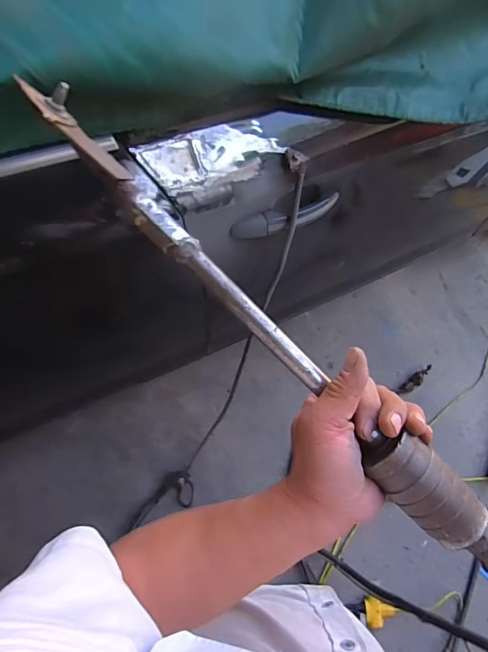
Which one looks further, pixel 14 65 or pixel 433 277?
pixel 433 277

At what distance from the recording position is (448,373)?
147.5 centimetres

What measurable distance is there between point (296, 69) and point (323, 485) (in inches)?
24.21

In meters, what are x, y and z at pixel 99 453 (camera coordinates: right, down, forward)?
(-0.466, 0.428, 1.391)

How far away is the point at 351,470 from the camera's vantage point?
0.882 ft

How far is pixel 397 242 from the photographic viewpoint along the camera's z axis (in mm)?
1659

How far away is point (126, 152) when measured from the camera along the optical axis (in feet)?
2.260

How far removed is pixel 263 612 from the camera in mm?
359

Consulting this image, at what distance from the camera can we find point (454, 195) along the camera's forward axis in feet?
5.722

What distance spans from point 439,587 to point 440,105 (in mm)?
1261

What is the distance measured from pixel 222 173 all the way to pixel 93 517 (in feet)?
3.789

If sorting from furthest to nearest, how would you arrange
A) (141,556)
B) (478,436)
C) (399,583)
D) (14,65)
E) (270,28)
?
(478,436) > (399,583) > (270,28) > (14,65) > (141,556)

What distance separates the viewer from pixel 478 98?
2.504 feet

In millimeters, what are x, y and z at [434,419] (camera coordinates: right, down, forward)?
(665, 331, 1397)

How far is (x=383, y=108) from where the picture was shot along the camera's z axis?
0.758m

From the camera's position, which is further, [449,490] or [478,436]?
[478,436]

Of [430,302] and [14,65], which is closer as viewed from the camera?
[14,65]

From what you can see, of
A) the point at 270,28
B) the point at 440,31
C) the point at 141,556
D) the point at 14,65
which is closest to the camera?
the point at 141,556

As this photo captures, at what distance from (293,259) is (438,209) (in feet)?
3.248

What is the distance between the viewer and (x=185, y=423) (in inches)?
57.61

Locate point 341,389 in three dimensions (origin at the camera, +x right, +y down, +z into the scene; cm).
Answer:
(6.4, 4.3, 26.9)

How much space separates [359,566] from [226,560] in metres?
1.174

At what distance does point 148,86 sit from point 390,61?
42.7 centimetres
